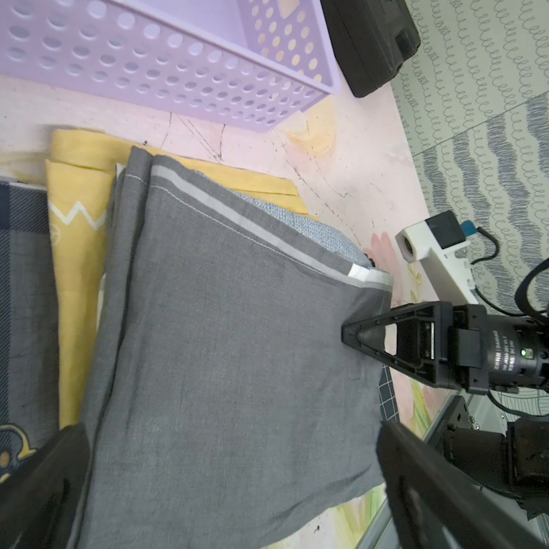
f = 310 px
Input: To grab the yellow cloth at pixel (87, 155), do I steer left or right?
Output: Left
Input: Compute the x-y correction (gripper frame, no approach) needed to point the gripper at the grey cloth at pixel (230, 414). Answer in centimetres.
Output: Left: 0.2 centimetres, then down: 7.0 centimetres
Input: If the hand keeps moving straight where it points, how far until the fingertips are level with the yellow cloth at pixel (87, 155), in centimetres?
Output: Approximately 12.7 centimetres
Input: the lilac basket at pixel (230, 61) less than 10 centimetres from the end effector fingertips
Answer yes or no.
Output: No
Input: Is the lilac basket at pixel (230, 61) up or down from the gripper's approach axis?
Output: Up
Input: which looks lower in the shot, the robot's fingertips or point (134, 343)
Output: The robot's fingertips
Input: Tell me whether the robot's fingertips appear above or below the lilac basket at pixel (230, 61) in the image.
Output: Below
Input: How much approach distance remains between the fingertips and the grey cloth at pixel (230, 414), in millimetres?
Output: Approximately 66 millimetres
